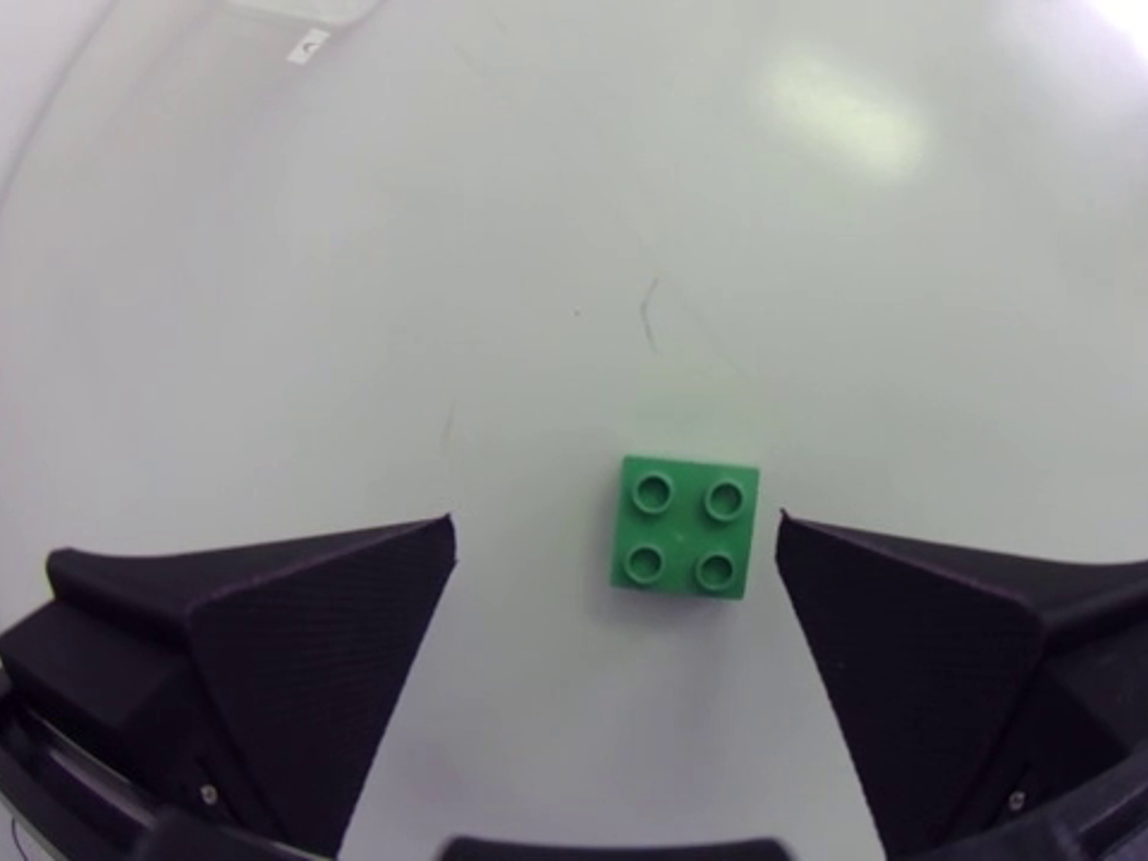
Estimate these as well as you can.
Is a green brick in the frame? Write 1 for yes and 0 for no.
=> 1
